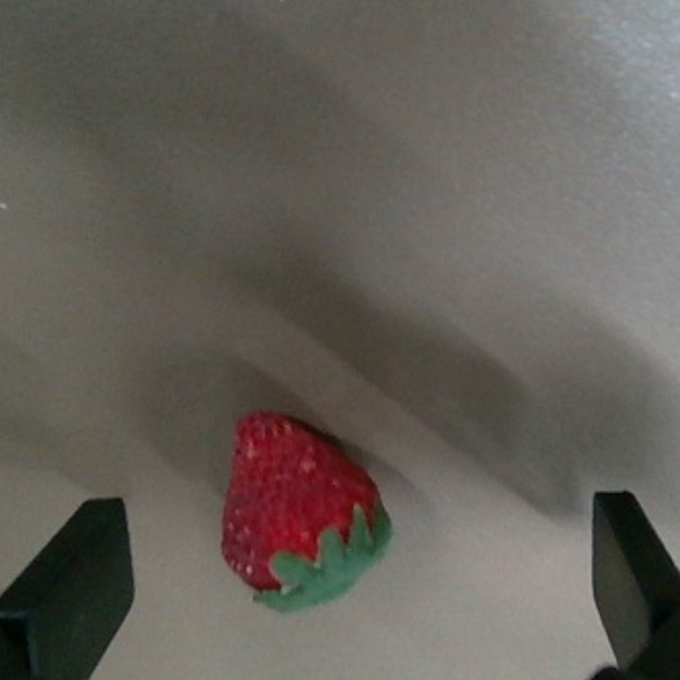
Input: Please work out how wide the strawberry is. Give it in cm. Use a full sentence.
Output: The width across the strawberry works out to 3.3 centimetres.
